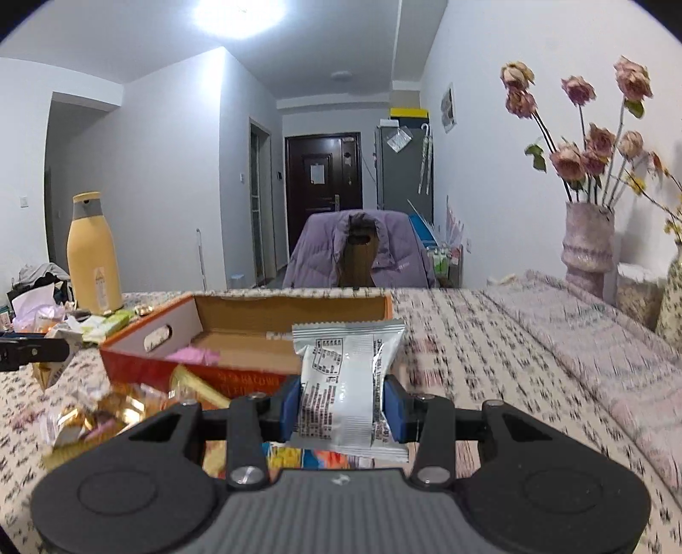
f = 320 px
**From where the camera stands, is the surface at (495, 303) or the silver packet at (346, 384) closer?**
silver packet at (346, 384)

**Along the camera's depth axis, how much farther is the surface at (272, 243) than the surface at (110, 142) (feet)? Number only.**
5.9

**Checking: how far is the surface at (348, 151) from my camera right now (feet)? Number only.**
14.5

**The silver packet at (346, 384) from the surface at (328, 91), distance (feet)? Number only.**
15.9

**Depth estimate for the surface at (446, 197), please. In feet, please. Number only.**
7.9

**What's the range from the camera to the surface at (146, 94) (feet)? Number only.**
7.5

